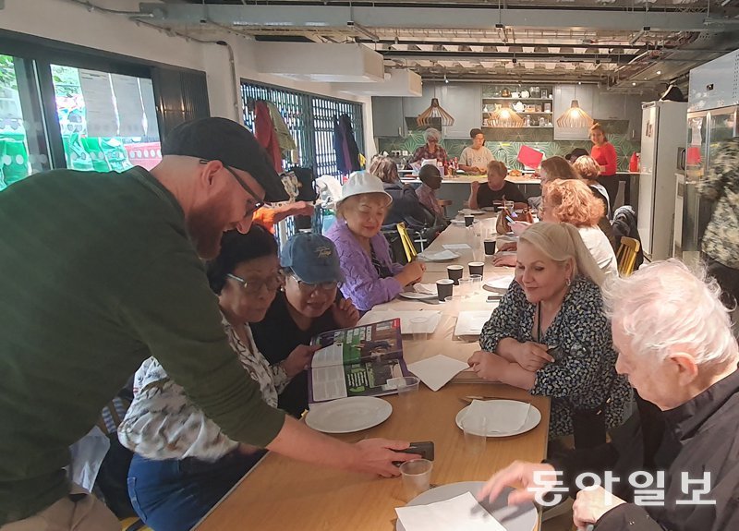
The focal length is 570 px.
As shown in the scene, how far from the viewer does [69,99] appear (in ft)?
11.8

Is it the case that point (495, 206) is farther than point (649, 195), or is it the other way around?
point (649, 195)

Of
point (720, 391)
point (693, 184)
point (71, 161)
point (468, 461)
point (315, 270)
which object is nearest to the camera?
point (720, 391)

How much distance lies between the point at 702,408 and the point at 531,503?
0.40 meters

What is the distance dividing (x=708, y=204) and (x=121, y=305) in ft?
17.9

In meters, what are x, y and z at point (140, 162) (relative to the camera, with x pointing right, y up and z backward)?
(-1.74, 0.79, -4.37)

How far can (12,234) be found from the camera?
3.33ft

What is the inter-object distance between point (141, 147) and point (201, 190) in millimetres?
3493

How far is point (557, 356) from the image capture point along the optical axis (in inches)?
73.7

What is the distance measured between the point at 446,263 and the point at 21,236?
3073mm

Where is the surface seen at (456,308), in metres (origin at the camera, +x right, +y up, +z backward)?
(0.42, -0.21, -2.76)

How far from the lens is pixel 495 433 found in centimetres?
155

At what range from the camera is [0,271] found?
1.00 m

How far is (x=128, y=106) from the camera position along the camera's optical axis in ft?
13.9

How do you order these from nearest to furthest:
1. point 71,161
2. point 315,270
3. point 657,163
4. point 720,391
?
point 720,391, point 315,270, point 71,161, point 657,163

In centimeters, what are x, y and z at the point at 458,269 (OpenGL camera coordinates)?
(49, -2, -312)

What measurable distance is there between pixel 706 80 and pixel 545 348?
15.4ft

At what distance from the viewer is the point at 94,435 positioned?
67.7 inches

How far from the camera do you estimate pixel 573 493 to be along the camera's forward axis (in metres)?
1.63

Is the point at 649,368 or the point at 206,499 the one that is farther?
the point at 206,499

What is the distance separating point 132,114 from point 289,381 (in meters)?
3.04

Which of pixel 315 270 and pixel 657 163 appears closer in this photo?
pixel 315 270

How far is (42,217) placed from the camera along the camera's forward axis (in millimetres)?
1020
